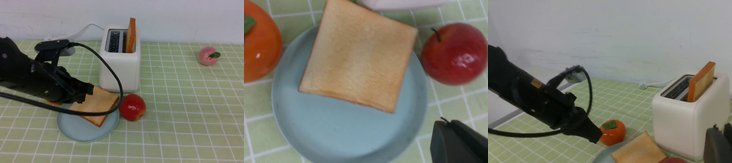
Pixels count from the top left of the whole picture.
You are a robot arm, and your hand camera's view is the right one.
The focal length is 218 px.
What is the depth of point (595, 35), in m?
1.128
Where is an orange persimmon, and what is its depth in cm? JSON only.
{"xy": [612, 131], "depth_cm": 62.5}
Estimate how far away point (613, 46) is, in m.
1.088
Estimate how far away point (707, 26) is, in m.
0.768
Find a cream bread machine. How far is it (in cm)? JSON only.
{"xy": [681, 120], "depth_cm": 49.8}
